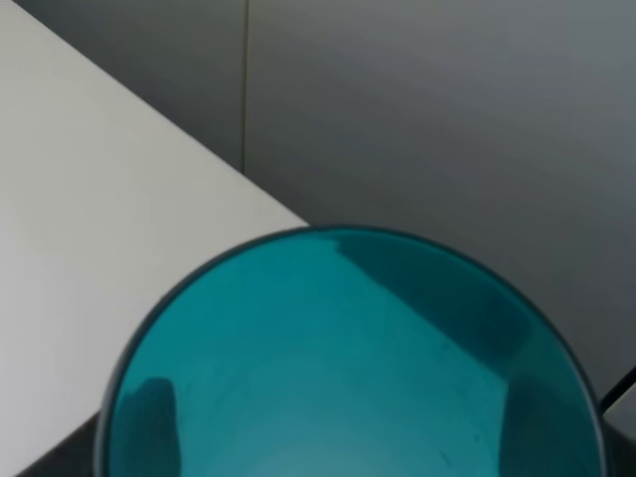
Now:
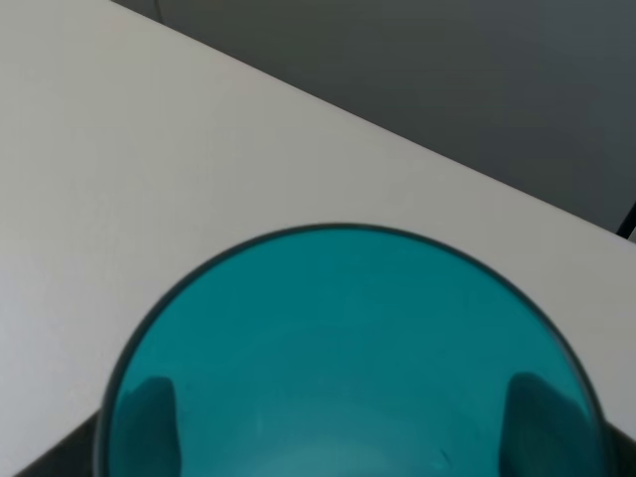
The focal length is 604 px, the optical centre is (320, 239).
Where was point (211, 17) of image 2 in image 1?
[285, 159]
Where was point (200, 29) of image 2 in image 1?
[273, 165]
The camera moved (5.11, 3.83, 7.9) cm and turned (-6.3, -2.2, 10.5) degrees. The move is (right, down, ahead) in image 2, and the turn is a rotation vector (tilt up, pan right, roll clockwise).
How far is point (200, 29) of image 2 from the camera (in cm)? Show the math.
In image 1: (273, 165)
Lens distortion: small
With the camera's turn undone = (273, 165) rotated by (6.3, 2.2, -10.5) degrees = (276, 105)
Parallax in x = 276 - 200 = 76 px
Pixels from centre = 276 - 320 = -44 px
Depth = (focal length * move right - pixels from centre * move ahead) / parallax = (604 * 5.11 - (-44) * 7.9) / 76 = (3086.44 - (-347.6)) / 76 = 3434.04 / 76 = 45.2 cm
